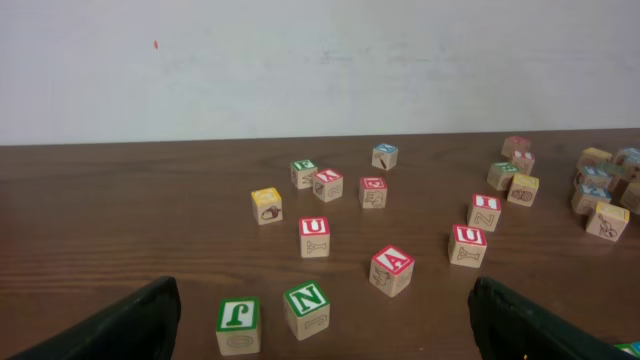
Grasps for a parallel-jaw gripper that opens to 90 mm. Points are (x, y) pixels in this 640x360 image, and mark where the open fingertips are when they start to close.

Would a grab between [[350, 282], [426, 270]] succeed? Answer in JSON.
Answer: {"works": true}

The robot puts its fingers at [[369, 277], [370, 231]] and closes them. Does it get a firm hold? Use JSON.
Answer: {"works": false, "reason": "finger_hits_object"}

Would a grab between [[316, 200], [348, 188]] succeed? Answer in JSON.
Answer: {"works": true}

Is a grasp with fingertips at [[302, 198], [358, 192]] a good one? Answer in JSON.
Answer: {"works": false, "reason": "blocked"}

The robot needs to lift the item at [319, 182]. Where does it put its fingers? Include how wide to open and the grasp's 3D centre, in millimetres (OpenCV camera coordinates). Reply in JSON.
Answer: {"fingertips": [[309, 193], [347, 190]], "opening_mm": 53, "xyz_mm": [8, 15, 447]}

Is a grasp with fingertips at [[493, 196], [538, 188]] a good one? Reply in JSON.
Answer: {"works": true}

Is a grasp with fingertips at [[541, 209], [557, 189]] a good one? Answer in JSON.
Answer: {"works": false, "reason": "misses"}

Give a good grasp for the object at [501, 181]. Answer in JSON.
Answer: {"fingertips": [[499, 197], [541, 193]]}

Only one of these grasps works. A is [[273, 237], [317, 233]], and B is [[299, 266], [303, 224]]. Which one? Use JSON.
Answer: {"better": "B", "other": "finger_hits_object"}

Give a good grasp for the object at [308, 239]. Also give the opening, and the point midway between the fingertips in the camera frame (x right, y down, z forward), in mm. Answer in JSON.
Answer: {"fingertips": [[290, 245], [337, 241]], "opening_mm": 53, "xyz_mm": [-9, 68, 358]}

